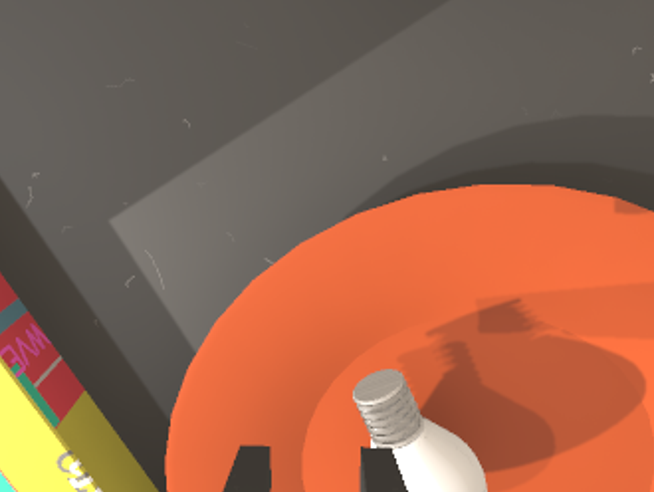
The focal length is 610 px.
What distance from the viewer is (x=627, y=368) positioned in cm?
20.1

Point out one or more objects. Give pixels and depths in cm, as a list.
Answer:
- bulb [425,461]: 17.9 cm
- plate [557,393]: 20.5 cm

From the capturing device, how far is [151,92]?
0.181 metres

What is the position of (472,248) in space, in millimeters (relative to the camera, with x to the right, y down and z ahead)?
(42, 1, 181)

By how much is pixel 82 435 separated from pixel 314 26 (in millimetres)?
149

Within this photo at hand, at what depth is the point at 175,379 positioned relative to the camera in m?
0.211

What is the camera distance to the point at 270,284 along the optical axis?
181 millimetres

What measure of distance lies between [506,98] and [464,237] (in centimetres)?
4.2

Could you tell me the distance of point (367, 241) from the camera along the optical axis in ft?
0.583

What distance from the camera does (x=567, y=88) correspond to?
17.9cm

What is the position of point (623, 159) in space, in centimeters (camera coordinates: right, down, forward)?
(8.7, -2.6, 18.5)

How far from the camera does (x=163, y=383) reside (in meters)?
0.211

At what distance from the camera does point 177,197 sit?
191 mm
